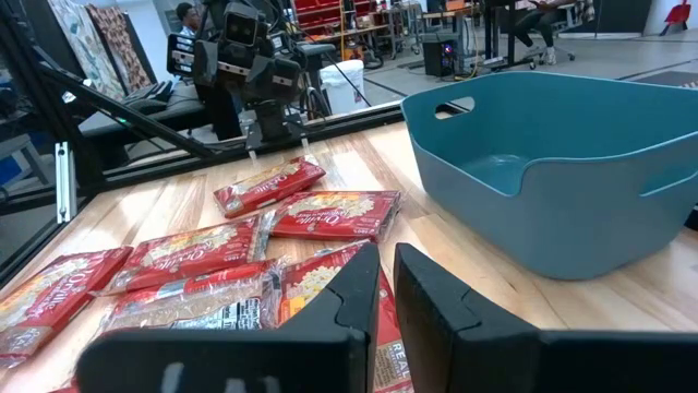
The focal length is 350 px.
Pixel column 79, row 37 lies at roughly 343.2 cm from the camera.
Of pixel column 172, row 86 and pixel column 446, row 298, the one in front from the camera's view is pixel column 446, row 298.
Pixel column 237, row 59 lies at roughly 54.0 cm from the camera.
Looking through the camera, pixel column 576, row 309 is about 26.3 cm away.
Measured from the camera, the farther of pixel column 423, row 67 and pixel column 610, row 264 is pixel column 423, row 67.
